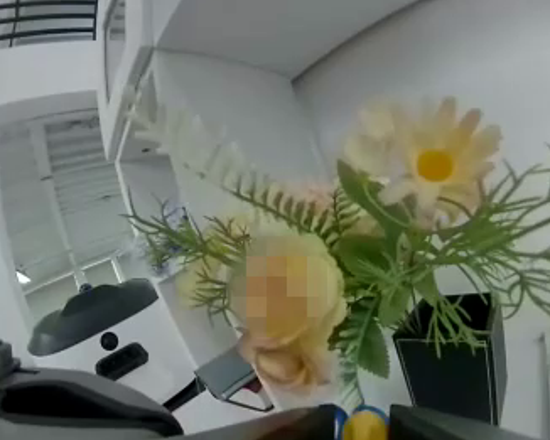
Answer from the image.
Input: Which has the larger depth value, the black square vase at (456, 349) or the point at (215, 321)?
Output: The point at (215, 321)
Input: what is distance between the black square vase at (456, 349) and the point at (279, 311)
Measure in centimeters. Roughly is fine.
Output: Around 17 centimeters
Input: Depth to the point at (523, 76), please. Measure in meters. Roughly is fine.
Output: Around 0.20 meters
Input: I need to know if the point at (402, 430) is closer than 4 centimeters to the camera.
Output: No
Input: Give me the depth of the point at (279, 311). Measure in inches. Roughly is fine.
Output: Around 3 inches
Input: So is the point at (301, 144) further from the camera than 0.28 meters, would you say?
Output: Yes
